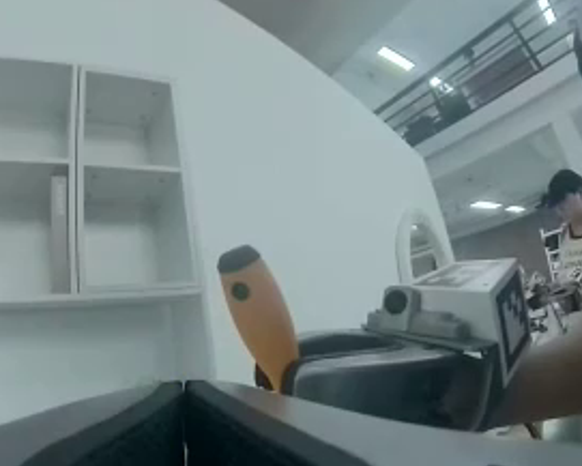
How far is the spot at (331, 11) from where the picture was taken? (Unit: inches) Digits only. 191.8
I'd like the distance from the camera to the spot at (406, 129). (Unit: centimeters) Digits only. 548.9
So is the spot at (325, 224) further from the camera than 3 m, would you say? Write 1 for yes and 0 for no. 0
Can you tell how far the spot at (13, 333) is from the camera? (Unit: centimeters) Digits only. 61.1
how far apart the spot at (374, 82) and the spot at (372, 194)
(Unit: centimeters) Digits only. 437.9
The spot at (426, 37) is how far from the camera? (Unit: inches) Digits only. 201.4
